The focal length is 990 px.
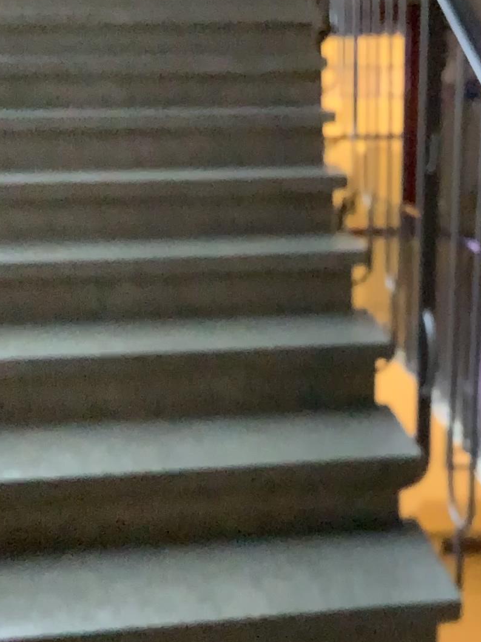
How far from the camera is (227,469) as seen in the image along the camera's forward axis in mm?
1935

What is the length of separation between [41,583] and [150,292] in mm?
857

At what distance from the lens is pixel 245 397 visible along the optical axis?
2220 mm

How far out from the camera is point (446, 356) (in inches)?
71.5

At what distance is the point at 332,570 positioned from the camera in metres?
1.83

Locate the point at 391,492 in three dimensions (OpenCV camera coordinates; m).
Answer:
(0.31, 0.35, 1.98)

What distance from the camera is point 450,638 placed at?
5.70 ft

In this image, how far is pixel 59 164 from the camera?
2.91 m

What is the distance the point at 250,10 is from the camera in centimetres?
363

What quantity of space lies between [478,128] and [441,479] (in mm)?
648

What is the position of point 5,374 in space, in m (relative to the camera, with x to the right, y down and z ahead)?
(-0.52, 0.12, 2.22)

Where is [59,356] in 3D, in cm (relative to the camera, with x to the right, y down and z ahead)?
(-40, 8, 224)

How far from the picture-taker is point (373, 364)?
222 cm

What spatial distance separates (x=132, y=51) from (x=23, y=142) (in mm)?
649

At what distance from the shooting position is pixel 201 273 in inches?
97.0

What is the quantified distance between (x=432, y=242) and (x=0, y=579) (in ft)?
3.31

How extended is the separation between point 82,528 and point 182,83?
1.78m

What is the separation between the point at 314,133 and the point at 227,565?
5.32 feet
